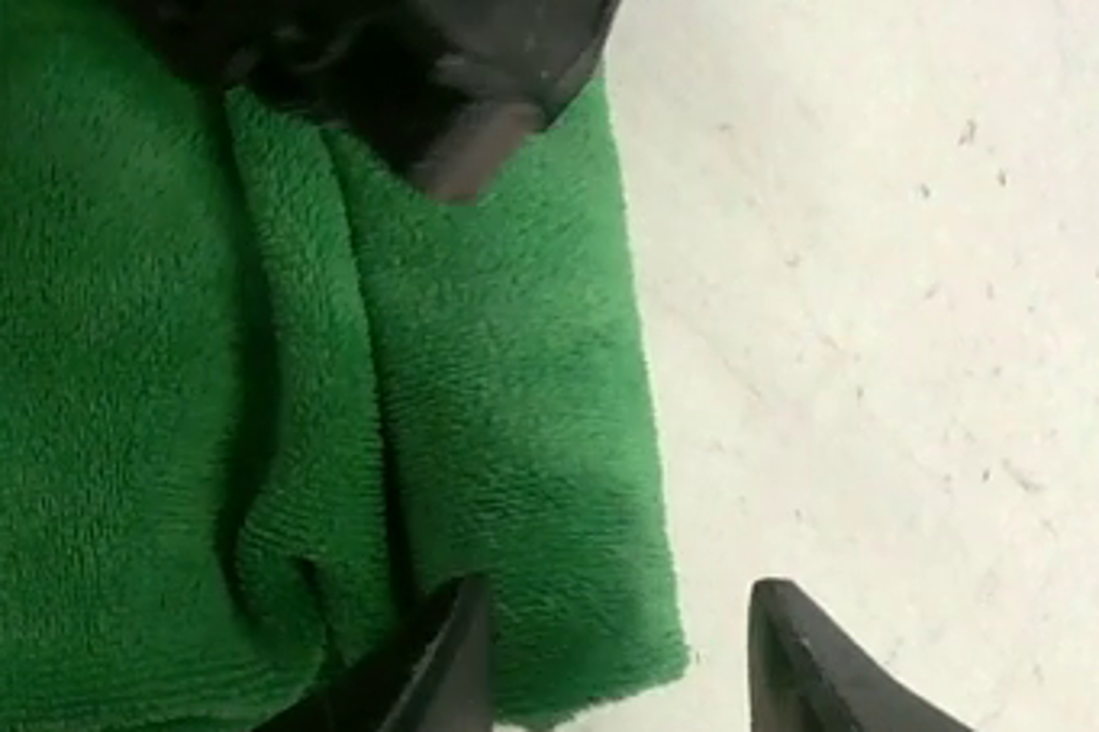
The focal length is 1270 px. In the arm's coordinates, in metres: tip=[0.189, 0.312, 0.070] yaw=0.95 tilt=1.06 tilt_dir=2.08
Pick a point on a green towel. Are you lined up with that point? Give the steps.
Green towel: pixel (43, 398)
Where the gripper would land, going straight down: (524, 599)
Offset right in the picture ~ -0.053 m
Offset up in the picture ~ 0.026 m
Picture right, in the arm's axes = (cos(yaw), sin(yaw)) = (cos(0.95), sin(0.95)) = (0.582, 0.813)
Picture up, in the arm's axes = (-sin(yaw), cos(yaw)) = (-0.813, 0.582)
Move = offset right * picture right + offset up * picture up = -0.053 * (0.582, 0.813) + 0.026 * (-0.813, 0.582) = (-0.052, -0.028) m
Target = tip + move = (0.189, 0.312) + (-0.052, -0.028) = (0.137, 0.284) m
Distance to move = sqrt((-0.052)**2 + (-0.028)**2) = 0.059 m
Lined up (within 0.02 m)? 0.059 >= 0.02, so no
